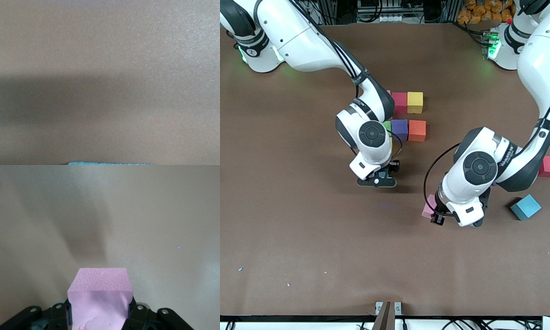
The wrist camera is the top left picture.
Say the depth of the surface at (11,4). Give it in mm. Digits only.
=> 154
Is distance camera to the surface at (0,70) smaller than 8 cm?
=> no
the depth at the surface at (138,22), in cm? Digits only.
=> 14.8
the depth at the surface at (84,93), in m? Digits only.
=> 0.154
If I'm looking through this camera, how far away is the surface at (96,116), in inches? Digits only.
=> 6.1
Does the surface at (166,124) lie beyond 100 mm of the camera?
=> yes
